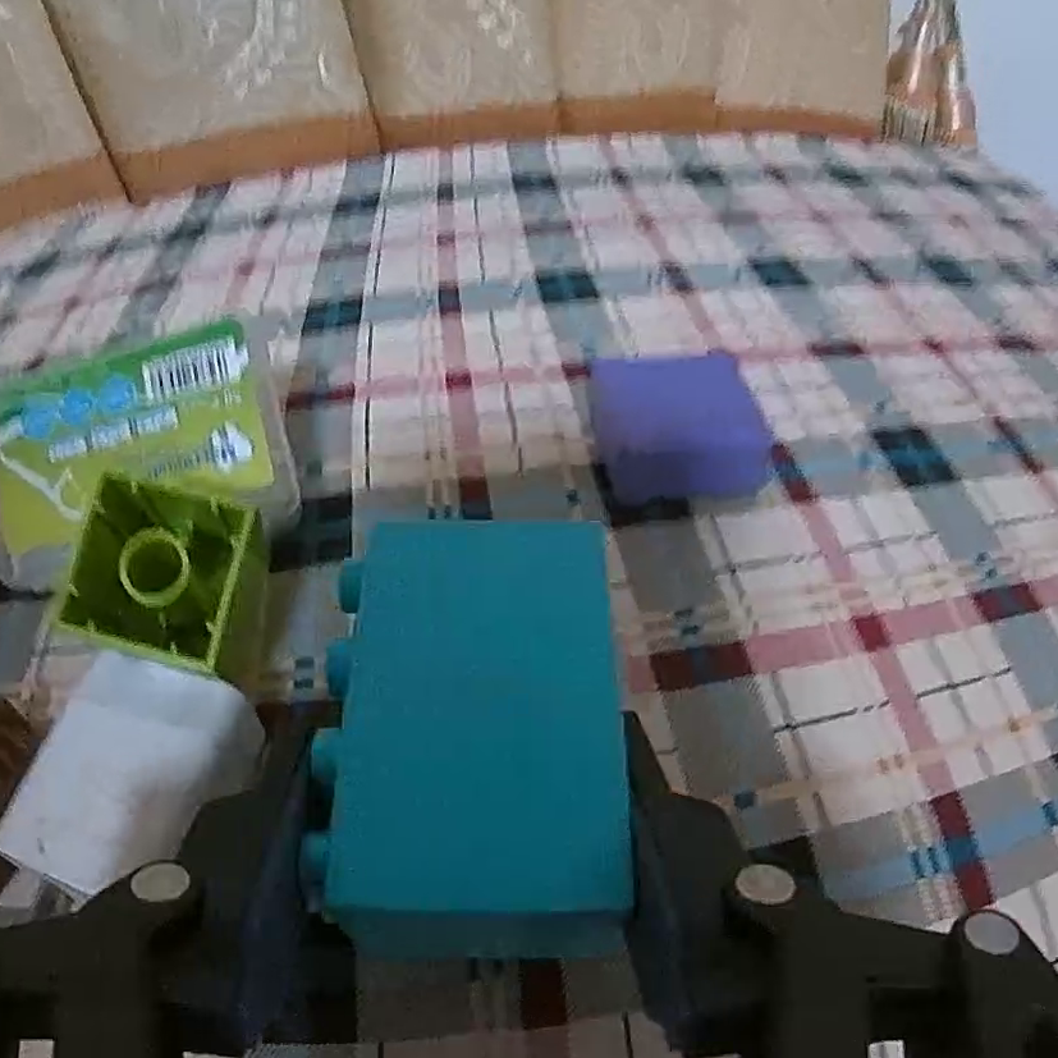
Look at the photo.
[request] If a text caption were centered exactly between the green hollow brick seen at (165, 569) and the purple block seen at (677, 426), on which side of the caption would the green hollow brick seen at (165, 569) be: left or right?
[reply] Left.
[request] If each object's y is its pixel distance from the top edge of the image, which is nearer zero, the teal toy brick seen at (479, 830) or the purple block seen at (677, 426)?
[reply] The purple block.
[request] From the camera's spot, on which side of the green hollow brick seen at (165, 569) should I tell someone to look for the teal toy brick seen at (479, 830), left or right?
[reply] Right.
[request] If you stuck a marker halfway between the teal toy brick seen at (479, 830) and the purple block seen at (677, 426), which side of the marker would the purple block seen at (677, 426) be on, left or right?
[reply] Right.
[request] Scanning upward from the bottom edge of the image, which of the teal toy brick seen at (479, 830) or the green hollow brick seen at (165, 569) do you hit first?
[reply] The teal toy brick.
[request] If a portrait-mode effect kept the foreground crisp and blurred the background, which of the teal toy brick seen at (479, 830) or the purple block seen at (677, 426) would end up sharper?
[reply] The teal toy brick.
